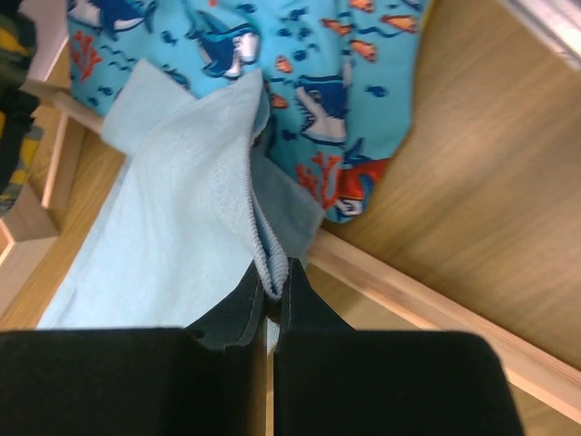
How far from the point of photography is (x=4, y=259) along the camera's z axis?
418mm

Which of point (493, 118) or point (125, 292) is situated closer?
point (493, 118)

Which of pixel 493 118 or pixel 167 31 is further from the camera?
pixel 167 31

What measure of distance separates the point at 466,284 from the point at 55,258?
48.4 centimetres

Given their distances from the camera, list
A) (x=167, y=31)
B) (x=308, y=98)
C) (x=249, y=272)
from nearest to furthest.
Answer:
(x=249, y=272), (x=308, y=98), (x=167, y=31)

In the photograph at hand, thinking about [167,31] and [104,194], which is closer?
[167,31]

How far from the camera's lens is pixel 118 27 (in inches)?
12.16

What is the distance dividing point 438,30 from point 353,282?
192 mm

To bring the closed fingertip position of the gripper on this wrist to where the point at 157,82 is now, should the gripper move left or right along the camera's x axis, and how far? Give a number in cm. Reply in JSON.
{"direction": "left", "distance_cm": 11.3}

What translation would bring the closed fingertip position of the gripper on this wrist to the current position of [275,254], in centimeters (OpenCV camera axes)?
(0.0, -0.7, -2.1)

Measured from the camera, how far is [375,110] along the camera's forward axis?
23.2cm

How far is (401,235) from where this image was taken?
280 mm

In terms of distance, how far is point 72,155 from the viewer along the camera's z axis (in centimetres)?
41.9

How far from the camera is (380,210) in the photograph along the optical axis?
28.5 cm

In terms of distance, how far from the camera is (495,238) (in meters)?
0.253

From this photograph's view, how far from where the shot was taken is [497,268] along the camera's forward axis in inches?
10.01

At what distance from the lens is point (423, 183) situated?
0.270 m

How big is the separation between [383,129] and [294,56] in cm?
8.3

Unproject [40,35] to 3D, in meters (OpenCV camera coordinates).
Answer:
(-0.294, -0.214, 0.410)

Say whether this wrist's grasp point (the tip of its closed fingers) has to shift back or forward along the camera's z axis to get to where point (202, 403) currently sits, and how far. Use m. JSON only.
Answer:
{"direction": "back", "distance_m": 0.105}

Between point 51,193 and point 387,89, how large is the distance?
40.2 cm

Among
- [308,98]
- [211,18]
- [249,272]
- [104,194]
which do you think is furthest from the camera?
[104,194]

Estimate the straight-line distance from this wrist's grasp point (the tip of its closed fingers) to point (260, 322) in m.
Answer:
0.065

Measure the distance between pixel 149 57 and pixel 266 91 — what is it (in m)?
0.130

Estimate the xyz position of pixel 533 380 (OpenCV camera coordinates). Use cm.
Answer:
(14.4, 9.6, 21.2)

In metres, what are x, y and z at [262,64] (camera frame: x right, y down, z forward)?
(-0.023, -0.117, 0.269)

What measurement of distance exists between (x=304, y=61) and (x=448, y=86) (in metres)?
0.107
